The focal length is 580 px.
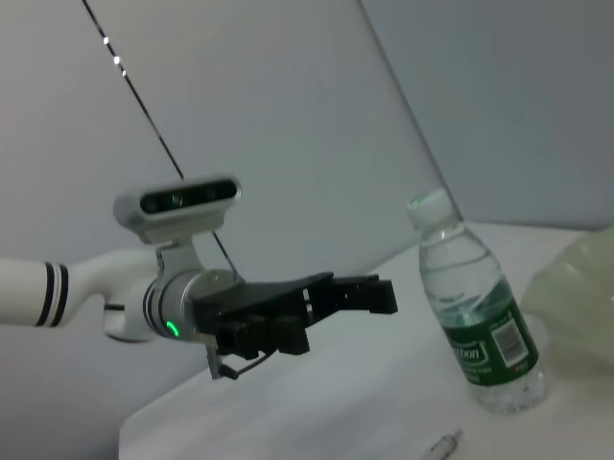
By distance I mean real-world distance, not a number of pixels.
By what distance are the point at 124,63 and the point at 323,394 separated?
51.1 cm

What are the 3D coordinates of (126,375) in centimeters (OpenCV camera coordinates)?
(-26.1, 20.1, 81.6)

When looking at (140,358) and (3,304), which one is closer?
(3,304)

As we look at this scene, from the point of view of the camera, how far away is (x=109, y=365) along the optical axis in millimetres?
807

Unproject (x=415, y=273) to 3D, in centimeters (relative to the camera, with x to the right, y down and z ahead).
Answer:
(14.2, 5.9, 80.6)

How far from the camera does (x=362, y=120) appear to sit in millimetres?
879

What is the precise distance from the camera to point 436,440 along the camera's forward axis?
1.492 feet

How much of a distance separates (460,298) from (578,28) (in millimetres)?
316

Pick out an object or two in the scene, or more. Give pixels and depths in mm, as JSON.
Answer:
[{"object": "bottle", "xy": [472, 317], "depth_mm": 422}]

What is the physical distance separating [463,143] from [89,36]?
523 millimetres

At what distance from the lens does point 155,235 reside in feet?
1.420

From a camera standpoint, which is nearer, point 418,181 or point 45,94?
point 45,94

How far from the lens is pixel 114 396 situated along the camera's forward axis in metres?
0.813

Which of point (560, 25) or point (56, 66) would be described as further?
point (56, 66)

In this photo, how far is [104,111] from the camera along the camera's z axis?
2.573ft

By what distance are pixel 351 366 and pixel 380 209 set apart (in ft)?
1.089

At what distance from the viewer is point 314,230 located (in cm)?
88.5

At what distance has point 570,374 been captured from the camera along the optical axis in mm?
453
